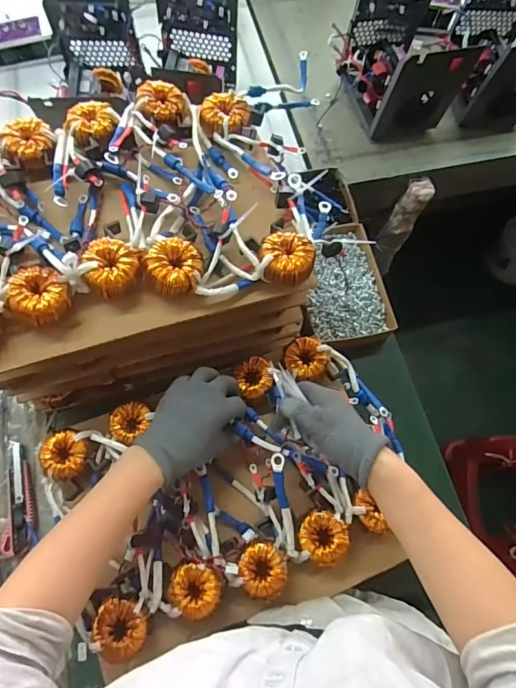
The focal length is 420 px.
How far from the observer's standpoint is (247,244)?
1.573 feet

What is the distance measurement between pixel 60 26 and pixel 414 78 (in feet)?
2.068

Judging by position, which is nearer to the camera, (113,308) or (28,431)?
(113,308)

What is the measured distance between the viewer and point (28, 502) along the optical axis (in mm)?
601

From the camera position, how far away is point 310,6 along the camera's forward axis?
1026 millimetres

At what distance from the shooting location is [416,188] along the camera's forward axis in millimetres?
854

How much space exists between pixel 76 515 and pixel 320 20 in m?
1.167

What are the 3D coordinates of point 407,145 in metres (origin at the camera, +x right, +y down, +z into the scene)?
(0.308, -0.412, 0.878)

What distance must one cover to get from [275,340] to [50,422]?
1.206 ft

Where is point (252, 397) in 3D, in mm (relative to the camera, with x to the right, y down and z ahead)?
(-7, 71, 559)

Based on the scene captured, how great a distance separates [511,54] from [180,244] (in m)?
0.710

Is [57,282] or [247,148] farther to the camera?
[247,148]

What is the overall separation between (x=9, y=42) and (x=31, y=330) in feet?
2.617

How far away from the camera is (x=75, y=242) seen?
0.460 metres

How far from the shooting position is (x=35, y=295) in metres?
0.427

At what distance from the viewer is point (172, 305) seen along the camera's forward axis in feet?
1.533

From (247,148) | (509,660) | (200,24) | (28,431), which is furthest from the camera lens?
(200,24)

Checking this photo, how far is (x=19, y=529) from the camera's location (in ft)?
1.919

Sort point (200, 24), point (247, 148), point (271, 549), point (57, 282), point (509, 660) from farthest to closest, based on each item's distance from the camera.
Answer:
point (200, 24) > point (247, 148) > point (271, 549) > point (57, 282) > point (509, 660)

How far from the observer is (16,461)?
62.1 centimetres

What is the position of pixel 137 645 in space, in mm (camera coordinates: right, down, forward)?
(-128, 319, 453)

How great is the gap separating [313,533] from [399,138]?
77.8 centimetres
